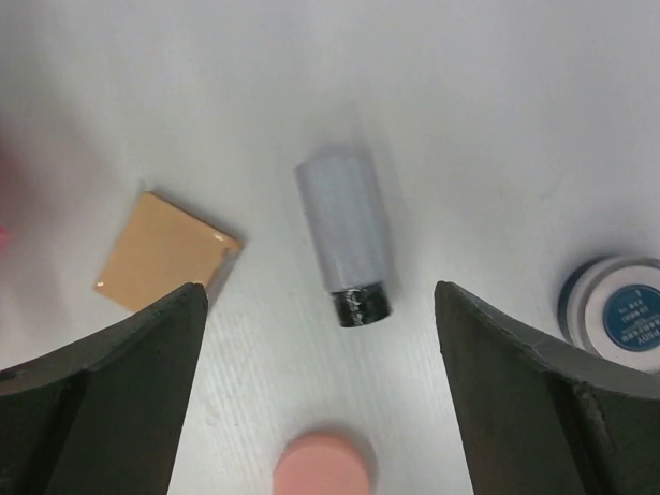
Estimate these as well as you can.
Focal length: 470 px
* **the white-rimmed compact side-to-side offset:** Right by 163 millimeters
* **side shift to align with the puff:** Right by 3 millimeters
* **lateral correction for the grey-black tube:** Right
